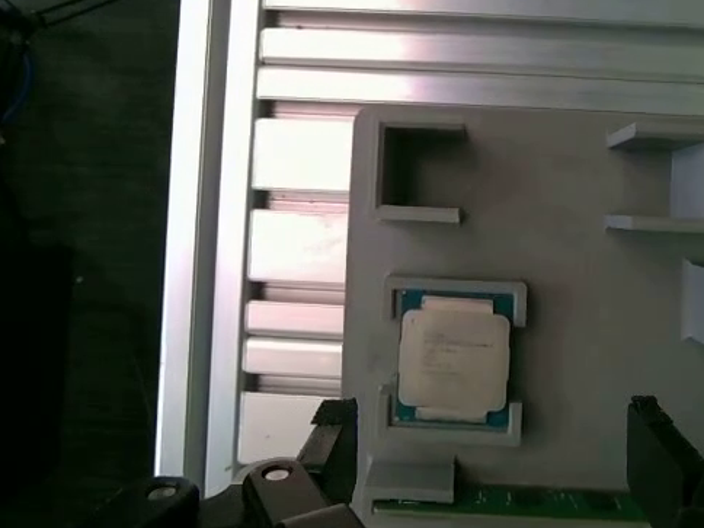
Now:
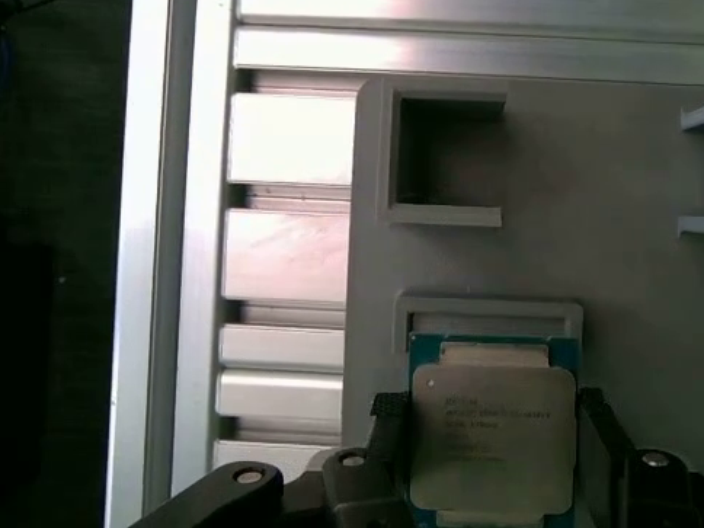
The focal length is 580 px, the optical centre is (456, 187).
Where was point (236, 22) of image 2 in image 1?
[259, 63]
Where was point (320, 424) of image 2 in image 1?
[325, 380]
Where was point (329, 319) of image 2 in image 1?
[332, 297]
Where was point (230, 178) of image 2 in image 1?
[254, 185]
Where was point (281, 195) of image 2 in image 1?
[294, 199]
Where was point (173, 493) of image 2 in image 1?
[210, 435]
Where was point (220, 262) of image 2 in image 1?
[246, 252]
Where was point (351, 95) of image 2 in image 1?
[350, 120]
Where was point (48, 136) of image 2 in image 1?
[67, 143]
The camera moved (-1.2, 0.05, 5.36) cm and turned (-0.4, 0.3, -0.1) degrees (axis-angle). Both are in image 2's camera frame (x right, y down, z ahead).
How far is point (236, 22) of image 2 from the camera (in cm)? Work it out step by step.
In image 1: (259, 63)
Lens distortion: small
With the camera's turn undone = (259, 63) rotated by (0.4, -0.3, 0.1) degrees = (256, 58)
Shift in y = 58 − 22 = 36 px
Pixels from centre = 58 − 187 = -129 px
Depth = (focal length × move down − pixels from centre × move ahead) ÷ shift = (580 × 0.05 − (-129) × 5.36) ÷ 36 = (29 − (-691.44)) ÷ 36 = 720.44 ÷ 36 = 20.0 cm
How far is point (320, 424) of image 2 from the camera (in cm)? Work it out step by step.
In image 1: (325, 380)
Lens distortion: small
With the camera's turn undone = (325, 380) rotated by (0.4, -0.3, 0.1) degrees = (322, 376)
Shift in y = 376 − 424 = -48 px
Pixels from centre = 376 − 187 = 189 px
Depth = (focal length × move down − pixels from centre × move ahead) ÷ shift = (580 × 0.05 − 189 × 5.36) ÷ (-48) = (29 − 1013.04) ÷ (-48) = -984.04 ÷ (-48) = 20.5 cm
